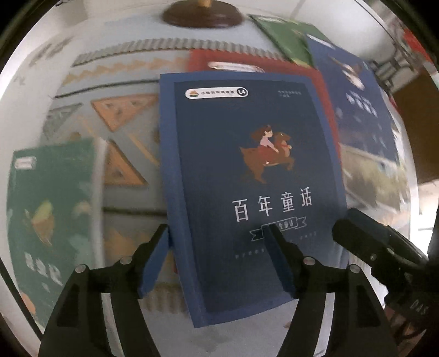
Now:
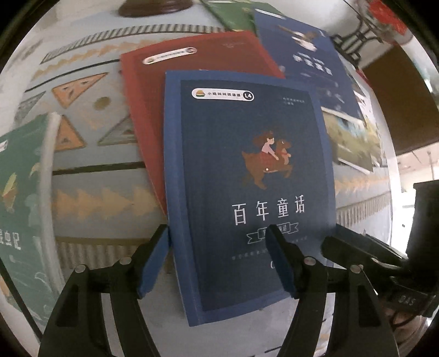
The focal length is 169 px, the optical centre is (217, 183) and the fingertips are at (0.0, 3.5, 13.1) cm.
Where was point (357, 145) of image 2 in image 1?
[389, 185]
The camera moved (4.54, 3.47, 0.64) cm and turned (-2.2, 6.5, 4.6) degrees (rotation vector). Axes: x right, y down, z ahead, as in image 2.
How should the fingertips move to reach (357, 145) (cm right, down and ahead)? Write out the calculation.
Match in image 1: (389, 185)
Lens distortion: too large to triangulate
Depth by eye ≈ 19.2 cm
Right of the camera ≈ 21.9 cm
Down from the camera ≈ -5.9 cm
Offset = (right, down, depth) − fingertips = (21.9, -5.9, 19.2) − (0.0, 3.5, 13.1) = (21.9, -9.4, 6.1) cm
Between the fingers? no
